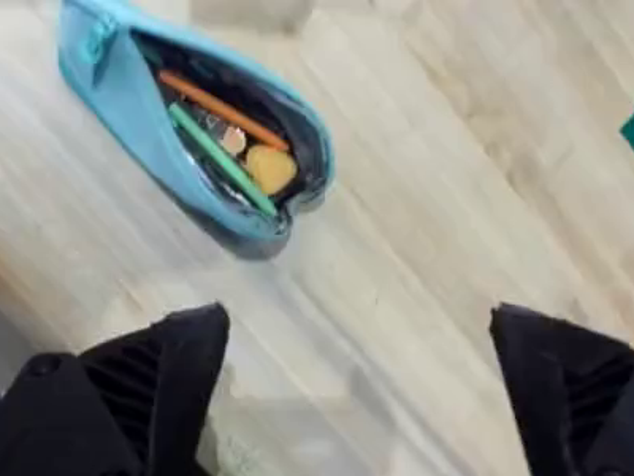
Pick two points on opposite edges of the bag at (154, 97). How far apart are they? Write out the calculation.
Physical size ~ 22.0 cm
Opposite edges: (59, 42), (322, 193)
Size in the image = sqrt((322 - 59)**2 + (193 - 42)**2) = 303 px
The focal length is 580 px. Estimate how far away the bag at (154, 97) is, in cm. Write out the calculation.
Distance from the camera = focal length * physical size / size in the image = 580 * 22.0 / 303 = 42.1 cm
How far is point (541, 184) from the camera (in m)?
0.580
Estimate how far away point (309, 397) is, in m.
0.496
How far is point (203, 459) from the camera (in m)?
0.467
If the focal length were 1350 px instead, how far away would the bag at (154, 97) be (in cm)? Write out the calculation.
Distance from the camera = focal length * physical size / size in the image = 1350 * 22.0 / 303 = 98.0 cm
